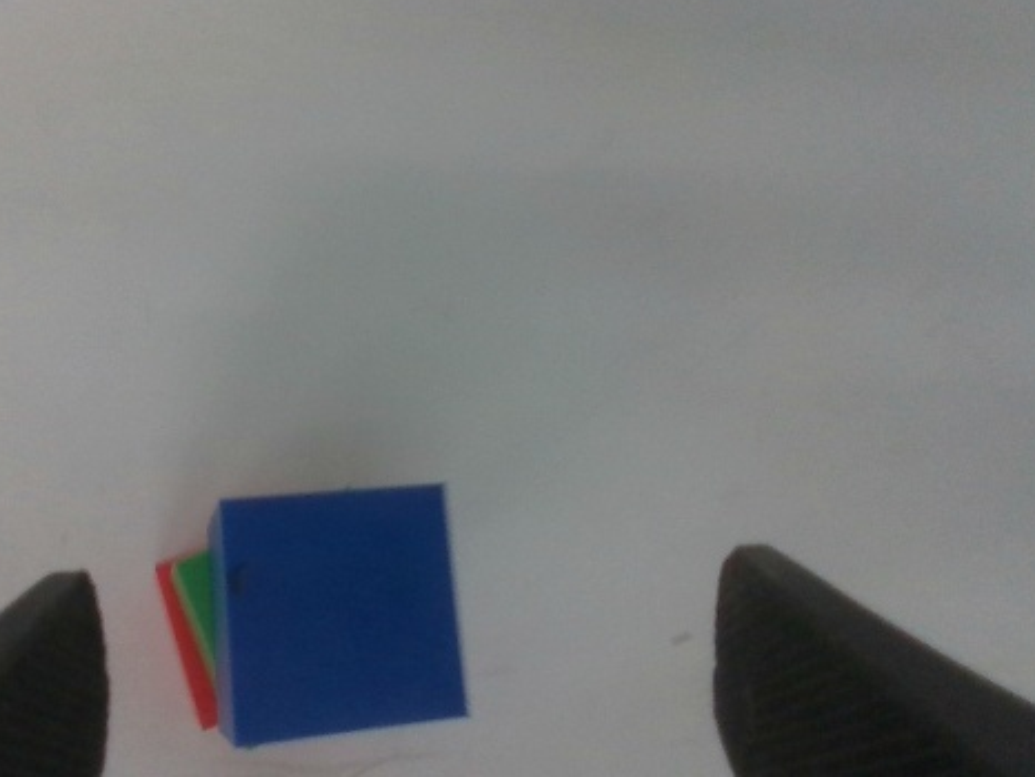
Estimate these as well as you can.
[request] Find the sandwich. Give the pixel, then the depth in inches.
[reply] The camera can't see the sandwich from here.
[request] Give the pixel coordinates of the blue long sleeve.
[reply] No blue long sleeve in view, so I can't say.
